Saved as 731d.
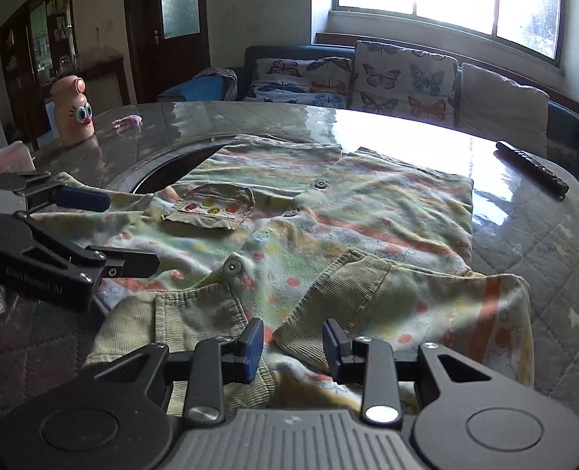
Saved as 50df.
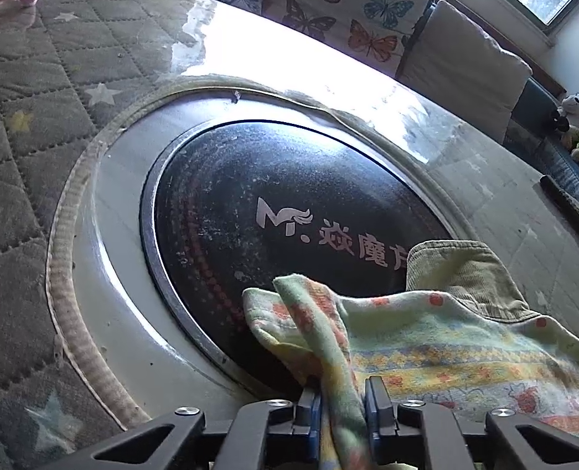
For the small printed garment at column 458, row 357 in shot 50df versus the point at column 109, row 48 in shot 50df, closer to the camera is the small printed garment at column 458, row 357 in shot 50df.
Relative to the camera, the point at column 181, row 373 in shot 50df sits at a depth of 0.152 m.
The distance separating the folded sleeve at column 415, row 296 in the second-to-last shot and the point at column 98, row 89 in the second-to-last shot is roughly 3.263 m.
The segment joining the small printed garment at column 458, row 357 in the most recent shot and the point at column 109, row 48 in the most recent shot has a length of 0.324 m.
